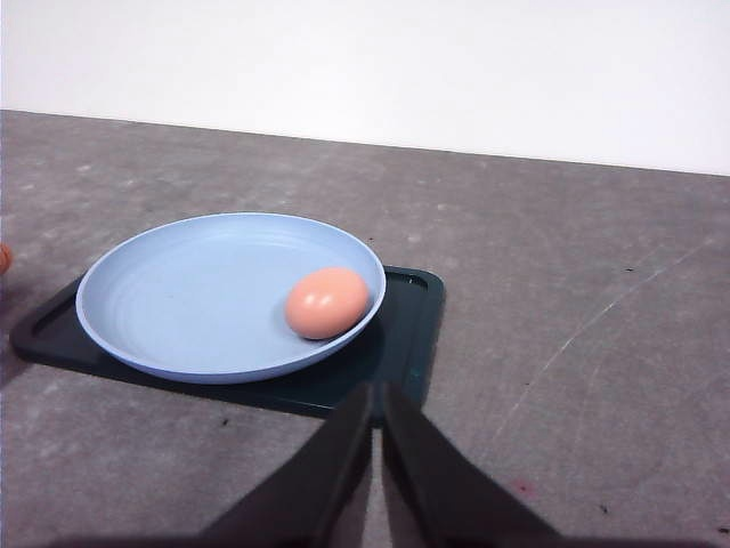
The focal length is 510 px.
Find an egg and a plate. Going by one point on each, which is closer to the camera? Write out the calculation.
Egg: at (327, 301), depth ≈ 31.9 cm
Plate: at (184, 301), depth ≈ 36.5 cm
Comparison: 31.9 < 36.5
Answer: egg
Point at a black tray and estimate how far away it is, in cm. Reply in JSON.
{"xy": [391, 351], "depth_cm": 33.5}
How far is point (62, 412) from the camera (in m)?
0.286
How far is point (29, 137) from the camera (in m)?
0.710
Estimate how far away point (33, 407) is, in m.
0.288
